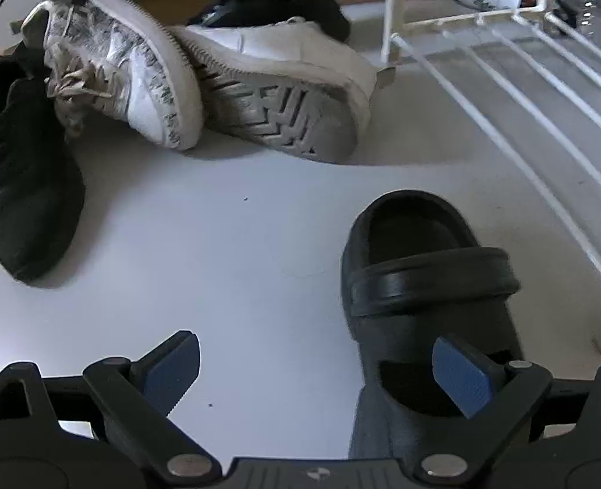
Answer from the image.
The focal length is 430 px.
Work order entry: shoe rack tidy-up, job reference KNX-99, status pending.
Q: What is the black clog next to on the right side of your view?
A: The black clog is next to a white wire rack.
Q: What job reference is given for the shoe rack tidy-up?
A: The job reference for the shoe rack tidy-up is KNX-99.
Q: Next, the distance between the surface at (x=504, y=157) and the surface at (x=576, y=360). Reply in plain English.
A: A string stretched from the surface at (x=504, y=157) to the surface at (x=576, y=360) would measure 21.1 centimetres.
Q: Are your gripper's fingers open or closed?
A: Open
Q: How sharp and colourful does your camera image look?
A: The image is somewhat soft and grainy, with muted, greyish colours.
